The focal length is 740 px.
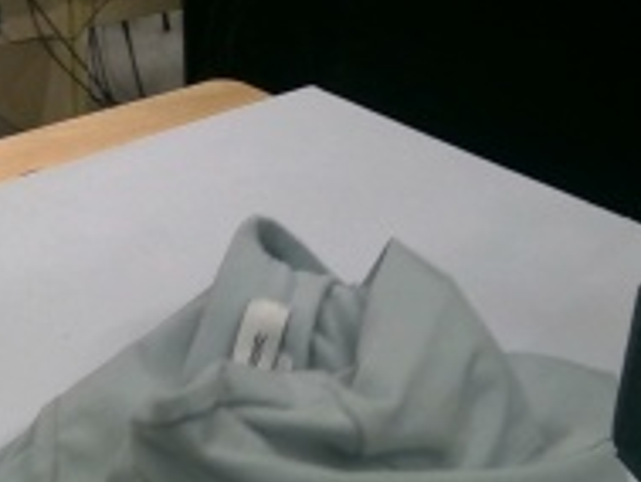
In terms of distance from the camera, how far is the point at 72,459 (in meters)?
0.257

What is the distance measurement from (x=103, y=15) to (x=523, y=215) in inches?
53.08

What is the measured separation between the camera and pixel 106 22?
1.602m

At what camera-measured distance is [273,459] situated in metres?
0.202

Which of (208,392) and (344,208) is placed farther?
(344,208)

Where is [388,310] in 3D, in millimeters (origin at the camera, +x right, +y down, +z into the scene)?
(21, 23, 249)

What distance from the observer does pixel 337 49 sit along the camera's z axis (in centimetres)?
113.9

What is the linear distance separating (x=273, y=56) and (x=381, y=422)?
1.086 metres

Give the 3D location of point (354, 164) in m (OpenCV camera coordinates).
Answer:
(0.021, -0.053, 0.524)

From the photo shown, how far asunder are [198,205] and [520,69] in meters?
0.635

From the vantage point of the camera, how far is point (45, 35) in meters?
1.540

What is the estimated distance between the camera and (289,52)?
120.5 cm

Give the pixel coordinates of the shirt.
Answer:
(330, 459)

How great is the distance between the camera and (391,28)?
3.495 ft

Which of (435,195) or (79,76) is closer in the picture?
(435,195)

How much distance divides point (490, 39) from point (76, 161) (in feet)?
2.140

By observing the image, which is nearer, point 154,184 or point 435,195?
point 154,184

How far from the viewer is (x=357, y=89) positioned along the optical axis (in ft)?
3.761
